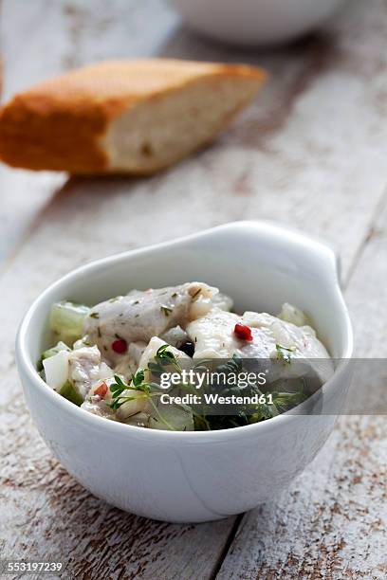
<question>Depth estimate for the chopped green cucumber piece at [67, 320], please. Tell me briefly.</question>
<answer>Close to 48.9 centimetres.</answer>
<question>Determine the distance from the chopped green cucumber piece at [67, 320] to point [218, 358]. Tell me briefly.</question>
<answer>Straight line: 6.5 centimetres.</answer>
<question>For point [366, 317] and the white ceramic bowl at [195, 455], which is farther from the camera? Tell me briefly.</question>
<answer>Farther: point [366, 317]</answer>
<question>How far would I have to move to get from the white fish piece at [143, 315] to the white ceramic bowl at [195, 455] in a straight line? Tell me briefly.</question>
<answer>Around 7.3 centimetres, point to point.</answer>
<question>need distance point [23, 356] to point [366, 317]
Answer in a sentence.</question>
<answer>That's roughly 19.0 centimetres.</answer>
